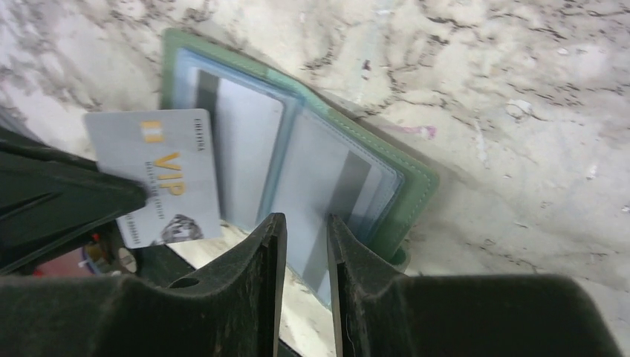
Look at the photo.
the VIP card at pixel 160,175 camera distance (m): 0.167
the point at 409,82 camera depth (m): 0.133
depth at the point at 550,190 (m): 0.118
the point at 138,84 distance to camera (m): 0.235
